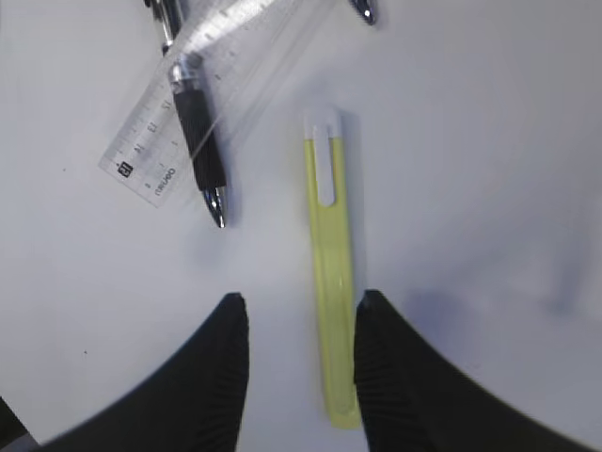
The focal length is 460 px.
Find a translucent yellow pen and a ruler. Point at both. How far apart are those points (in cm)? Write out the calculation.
Translucent yellow pen: pixel (324, 159), depth ≈ 17.0 cm
Ruler: pixel (232, 33), depth ≈ 17.2 cm
Difference across the image ≈ 5.8 cm
Depth difference = 17.2 − 17.0 = 0.2 cm
Straight-line distance = √(difference across the image² + depth difference²) = √(5.8² + 0.2²) = 5.8 cm
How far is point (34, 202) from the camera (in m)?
0.202
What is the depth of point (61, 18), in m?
0.191
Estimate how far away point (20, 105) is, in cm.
19.8
